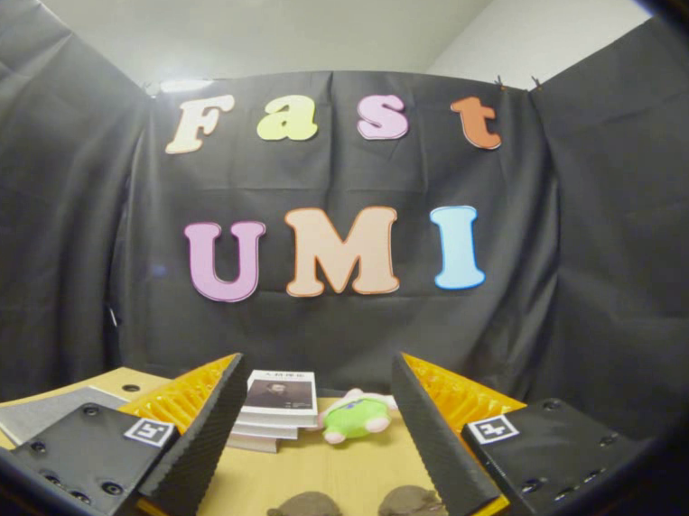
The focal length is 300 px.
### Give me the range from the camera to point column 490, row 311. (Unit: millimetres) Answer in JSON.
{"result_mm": 889}

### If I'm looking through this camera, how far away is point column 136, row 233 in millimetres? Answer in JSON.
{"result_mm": 949}

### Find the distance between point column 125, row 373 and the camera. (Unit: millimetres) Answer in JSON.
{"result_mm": 714}

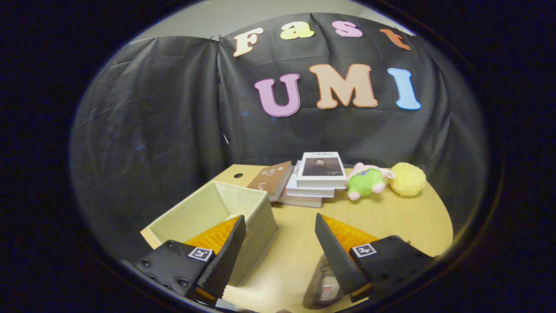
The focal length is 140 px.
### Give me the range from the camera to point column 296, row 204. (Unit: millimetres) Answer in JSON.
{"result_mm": 473}

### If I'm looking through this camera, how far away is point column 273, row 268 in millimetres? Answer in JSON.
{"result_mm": 254}

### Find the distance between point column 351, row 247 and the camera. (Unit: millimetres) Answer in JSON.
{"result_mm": 76}

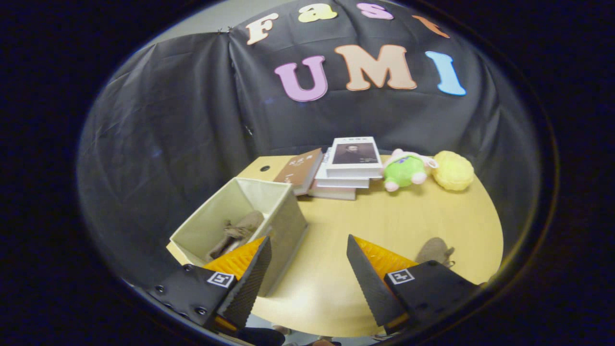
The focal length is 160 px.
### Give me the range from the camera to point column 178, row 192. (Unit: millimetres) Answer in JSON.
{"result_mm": 619}

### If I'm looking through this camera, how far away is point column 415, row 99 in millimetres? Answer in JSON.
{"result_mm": 548}

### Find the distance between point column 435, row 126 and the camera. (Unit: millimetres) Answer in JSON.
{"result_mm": 575}

